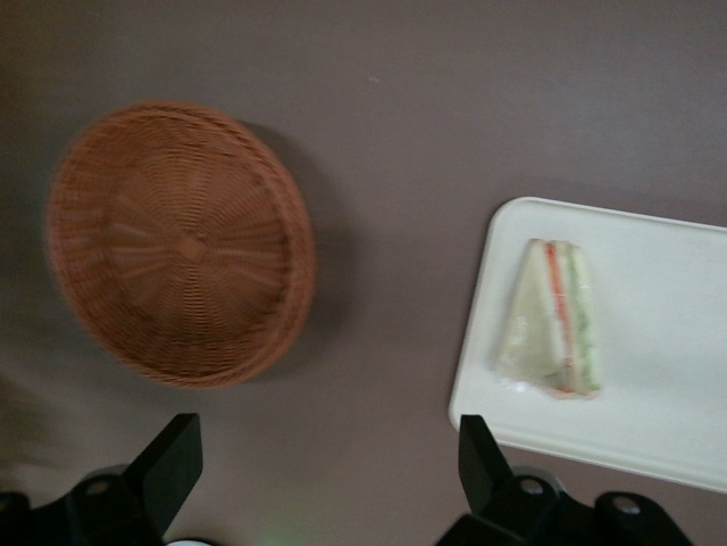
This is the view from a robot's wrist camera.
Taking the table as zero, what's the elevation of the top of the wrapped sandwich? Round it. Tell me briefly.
It reaches 0.10 m.
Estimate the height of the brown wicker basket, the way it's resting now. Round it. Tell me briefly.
I'd say 0.06 m.
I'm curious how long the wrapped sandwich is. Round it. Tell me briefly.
0.14 m end to end.
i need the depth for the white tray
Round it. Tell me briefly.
About 0.42 m.
